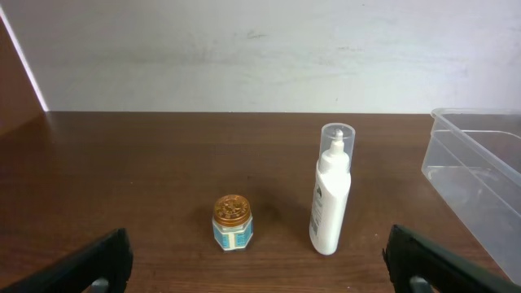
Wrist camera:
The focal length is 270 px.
Input: Which side of the image, right or left, is farther from the container @ (470, 168)?
Output: left
Input: If the container @ (470, 168) were nudged toward the picture's centre line, which way would it travel, right or left?
Output: left
